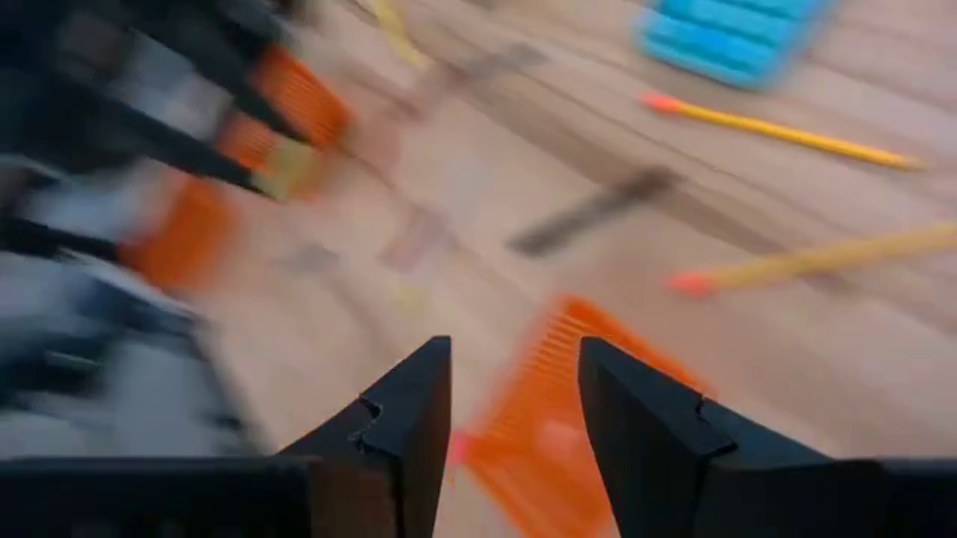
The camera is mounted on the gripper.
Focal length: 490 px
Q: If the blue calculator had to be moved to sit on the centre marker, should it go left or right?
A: Left
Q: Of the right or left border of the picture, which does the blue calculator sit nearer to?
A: Right
